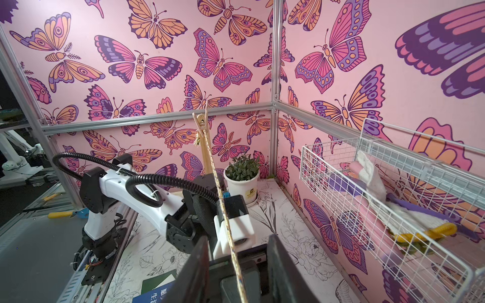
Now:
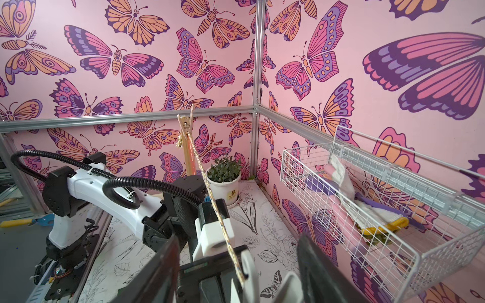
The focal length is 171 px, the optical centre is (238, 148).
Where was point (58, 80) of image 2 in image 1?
[91, 87]
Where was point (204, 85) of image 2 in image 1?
[222, 83]
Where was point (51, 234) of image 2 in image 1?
[86, 226]
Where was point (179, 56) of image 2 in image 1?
[196, 57]
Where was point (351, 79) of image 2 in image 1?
[381, 66]
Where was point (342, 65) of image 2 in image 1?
[369, 51]
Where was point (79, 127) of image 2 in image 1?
[109, 129]
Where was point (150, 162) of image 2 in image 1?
[171, 161]
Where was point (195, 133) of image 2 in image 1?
[213, 132]
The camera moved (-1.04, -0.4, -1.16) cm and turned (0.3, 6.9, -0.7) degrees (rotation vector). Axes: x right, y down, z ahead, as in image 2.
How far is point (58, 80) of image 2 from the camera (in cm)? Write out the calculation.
Same point in image 1: (91, 87)
Lens distortion: small, but non-square pixels can throw off triangulation
Depth by eye ≈ 63.1 cm
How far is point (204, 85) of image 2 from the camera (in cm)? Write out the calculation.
Same point in image 1: (222, 83)
Lens distortion: small
With the camera's turn undone = (222, 83) rotated by (-0.3, -6.9, 0.7) degrees = (202, 83)
Disparity in x = 202 - 204 = -2 px, too small to triangulate
Depth by eye ≈ 79.7 cm
